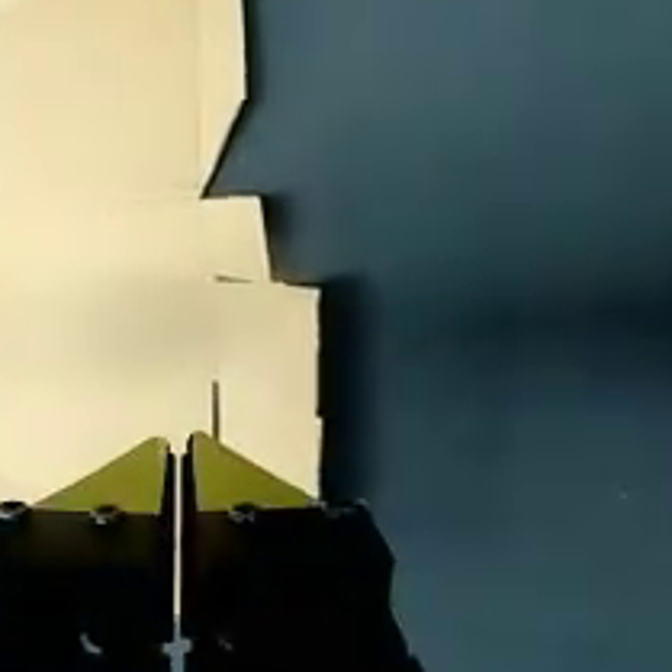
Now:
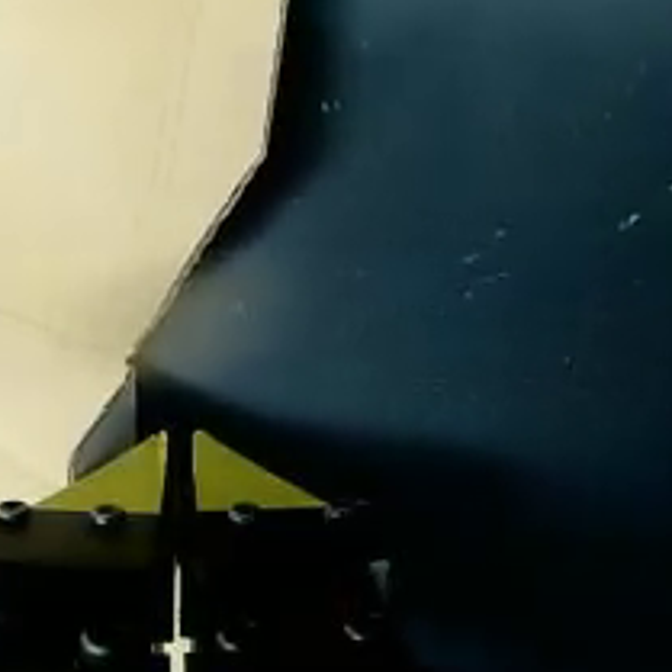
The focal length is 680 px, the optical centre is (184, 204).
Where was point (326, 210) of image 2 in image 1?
[268, 114]
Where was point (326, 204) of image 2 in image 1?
[267, 112]
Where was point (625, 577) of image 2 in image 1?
[405, 212]
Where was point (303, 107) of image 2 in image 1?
[252, 77]
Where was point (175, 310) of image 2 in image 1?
[213, 172]
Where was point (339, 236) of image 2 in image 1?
[275, 122]
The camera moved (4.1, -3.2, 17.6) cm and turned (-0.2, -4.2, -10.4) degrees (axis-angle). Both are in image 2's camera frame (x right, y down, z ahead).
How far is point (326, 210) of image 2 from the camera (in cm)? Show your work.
In image 1: (268, 114)
Lens distortion: small
Corrected for the turn = (268, 114) rotated by (0.2, 4.2, 10.4) degrees = (334, 132)
Parallax in y = 132 − 210 = -78 px
Pixels from centre = 132 − 204 = -72 px
Depth = (focal length × move down − pixels from centre × move ahead) ÷ parallax = (680 × (-3.2) − (-72) × 17.6) ÷ (-78) = (-2176 − (-1267.2)) ÷ (-78) = -908.8 ÷ (-78) = 11.7 cm
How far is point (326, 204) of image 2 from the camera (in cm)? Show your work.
In image 1: (267, 112)
Lens distortion: small
Corrected for the turn = (267, 112) rotated by (0.2, 4.2, 10.4) degrees = (334, 130)
Parallax in y = 130 − 204 = -74 px
Pixels from centre = 130 − 204 = -74 px
Depth = (focal length × move down − pixels from centre × move ahead) ÷ parallax = (680 × (-3.2) − (-74) × 17.6) ÷ (-74) = (-2176 − (-1302.4)) ÷ (-74) = -873.6 ÷ (-74) = 11.8 cm
